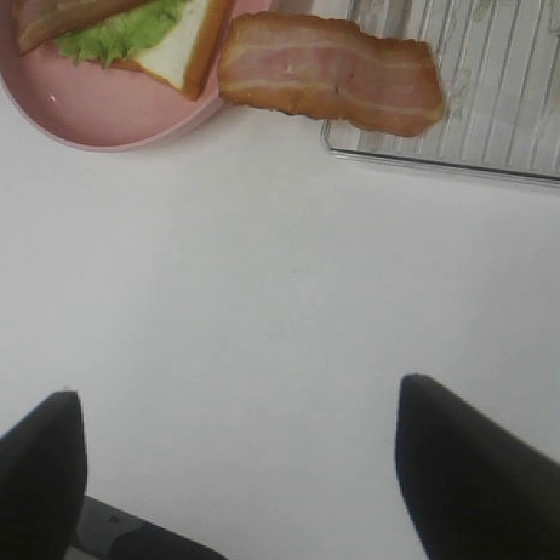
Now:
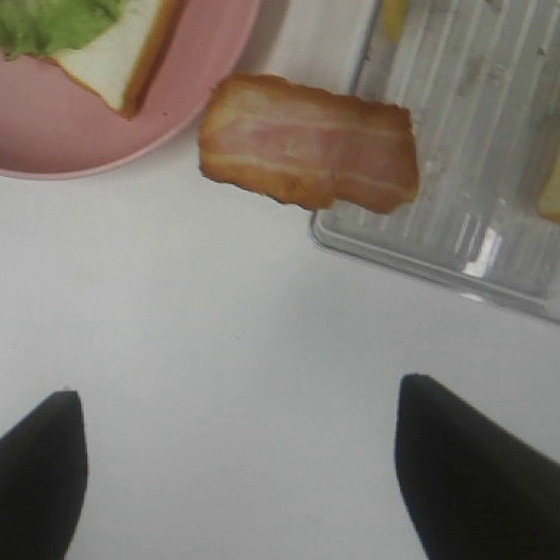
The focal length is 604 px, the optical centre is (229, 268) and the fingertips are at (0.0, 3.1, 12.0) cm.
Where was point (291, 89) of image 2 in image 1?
[285, 18]
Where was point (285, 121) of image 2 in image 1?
[284, 46]
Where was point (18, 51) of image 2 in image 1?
[109, 58]
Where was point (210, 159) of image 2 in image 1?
[228, 88]
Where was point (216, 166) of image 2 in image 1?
[233, 92]
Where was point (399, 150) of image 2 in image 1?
[421, 78]
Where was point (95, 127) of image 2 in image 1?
[169, 111]
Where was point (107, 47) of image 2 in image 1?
[171, 43]
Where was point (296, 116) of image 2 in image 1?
[293, 40]
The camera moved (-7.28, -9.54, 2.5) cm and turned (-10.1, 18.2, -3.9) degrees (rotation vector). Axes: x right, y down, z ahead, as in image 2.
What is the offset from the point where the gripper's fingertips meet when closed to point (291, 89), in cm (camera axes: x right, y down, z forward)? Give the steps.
Same point in image 1: (285, 18)
Lens distortion: small
With the camera's turn undone = (285, 18) rotated by (10.1, -18.2, 3.9) degrees = (109, -126)
Parallax in y = -126 - 89 = -215 px
Pixels from centre = -126 - 268 = -394 px
Depth = (focal length · move down - pixels from centre · move ahead) / parallax = (604 · (-9.54) - (-394) · 2.5) / (-215) = (-5762.16 - (-985)) / (-215) = -4777.16 / (-215) = 22.2 cm
Right of the camera = (x - centre x) · depth / focal length = (291 - 229) · 22.2 / 604 = 2.3 cm
Down from the camera = (y - centre y) · depth / focal length = (89 - 268) · 22.2 / 604 = -6.6 cm
Offset = (right, down, depth) - fingertips = (2.3, -6.6, 22.2) - (0.0, 3.1, 12.0) = (2.3, -9.7, 10.2) cm
Between the fingers? no
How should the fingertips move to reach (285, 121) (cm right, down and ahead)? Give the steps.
Same point in image 1: (284, 46)
Lens distortion: small
With the camera's turn undone = (284, 46) rotated by (10.1, -18.2, 3.9) degrees = (106, -93)
Parallax in y = -93 - 121 = -214 px
Pixels from centre = -93 - 268 = -361 px
Depth = (focal length · move down - pixels from centre · move ahead) / parallax = (604 · (-9.54) - (-361) · 2.5) / (-214) = (-5762.16 - (-902.5)) / (-214) = -4859.66 / (-214) = 22.7 cm
Right of the camera = (x - centre x) · depth / focal length = (285 - 229) · 22.7 / 604 = 2.1 cm
Down from the camera = (y - centre y) · depth / focal length = (121 - 268) · 22.7 / 604 = -5.5 cm
Offset = (right, down, depth) - fingertips = (2.1, -5.5, 22.7) - (0.0, 3.1, 12.0) = (2.1, -8.6, 10.7) cm
Between the fingers? no
